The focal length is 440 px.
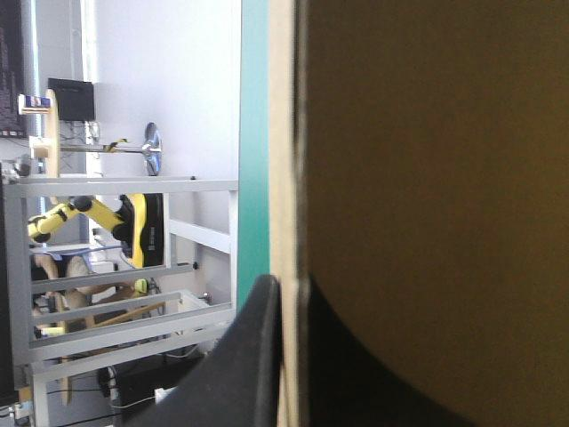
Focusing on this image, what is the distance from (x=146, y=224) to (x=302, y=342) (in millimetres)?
2593

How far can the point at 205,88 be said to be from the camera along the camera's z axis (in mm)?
2350

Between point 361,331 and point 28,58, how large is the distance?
4.37 m

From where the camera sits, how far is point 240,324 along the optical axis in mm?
90

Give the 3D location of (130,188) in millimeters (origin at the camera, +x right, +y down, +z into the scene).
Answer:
(-504, -12, 1476)

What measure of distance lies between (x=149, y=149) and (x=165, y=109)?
1.149 feet

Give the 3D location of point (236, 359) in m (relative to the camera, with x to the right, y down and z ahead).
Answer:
(-0.008, 0.029, 0.077)

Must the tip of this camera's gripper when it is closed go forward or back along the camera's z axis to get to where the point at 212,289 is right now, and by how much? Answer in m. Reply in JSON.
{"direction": "forward", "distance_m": 2.197}

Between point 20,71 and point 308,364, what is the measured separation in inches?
172.71

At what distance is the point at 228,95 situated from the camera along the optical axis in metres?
2.17

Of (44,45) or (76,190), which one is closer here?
(76,190)

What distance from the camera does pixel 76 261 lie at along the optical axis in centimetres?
312.7

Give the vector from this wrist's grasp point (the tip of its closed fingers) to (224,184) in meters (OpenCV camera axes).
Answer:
(-0.227, -0.060, 1.639)

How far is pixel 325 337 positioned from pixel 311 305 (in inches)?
0.51

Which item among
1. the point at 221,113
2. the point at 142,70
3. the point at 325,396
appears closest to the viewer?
the point at 325,396

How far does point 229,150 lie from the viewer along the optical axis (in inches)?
86.29

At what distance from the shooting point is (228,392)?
0.220 ft

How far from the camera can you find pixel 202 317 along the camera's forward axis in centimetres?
153.4

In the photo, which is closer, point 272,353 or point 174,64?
point 272,353

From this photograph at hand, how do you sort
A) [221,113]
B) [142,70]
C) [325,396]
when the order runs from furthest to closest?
[142,70]
[221,113]
[325,396]

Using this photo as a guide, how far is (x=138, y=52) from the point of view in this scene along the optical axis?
10.279 ft

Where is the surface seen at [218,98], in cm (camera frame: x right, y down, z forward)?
(-32.0, -47.8, 225.0)

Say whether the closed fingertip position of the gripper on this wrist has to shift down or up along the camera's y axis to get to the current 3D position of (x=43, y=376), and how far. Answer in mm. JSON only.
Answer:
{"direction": "down", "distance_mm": 474}

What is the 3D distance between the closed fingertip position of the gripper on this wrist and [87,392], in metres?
2.60

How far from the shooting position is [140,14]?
303.3cm

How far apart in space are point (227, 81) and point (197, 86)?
1.079 ft

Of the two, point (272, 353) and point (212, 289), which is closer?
point (272, 353)
